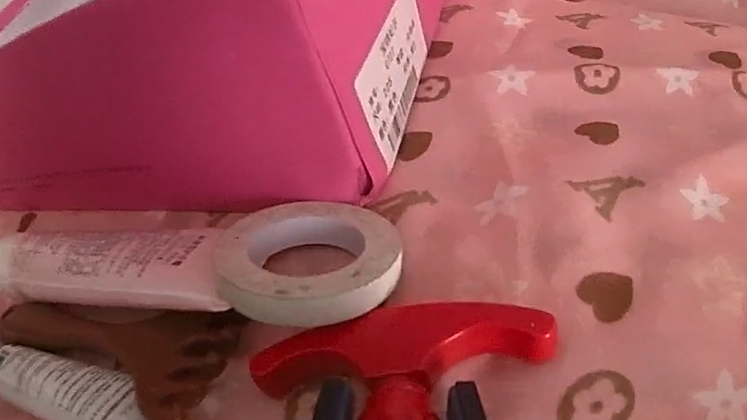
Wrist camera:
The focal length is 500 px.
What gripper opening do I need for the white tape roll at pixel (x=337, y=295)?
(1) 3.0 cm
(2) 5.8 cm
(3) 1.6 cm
(2) 5.8 cm
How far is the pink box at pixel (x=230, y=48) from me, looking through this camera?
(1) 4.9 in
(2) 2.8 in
(1) 4.9 in
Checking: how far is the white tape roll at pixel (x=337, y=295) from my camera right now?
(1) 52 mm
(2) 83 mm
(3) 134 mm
(3) 134 mm
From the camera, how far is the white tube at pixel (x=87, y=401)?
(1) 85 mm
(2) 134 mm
(2) 134 mm
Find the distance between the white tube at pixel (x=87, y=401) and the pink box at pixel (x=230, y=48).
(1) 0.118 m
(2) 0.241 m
(1) 0.118 m
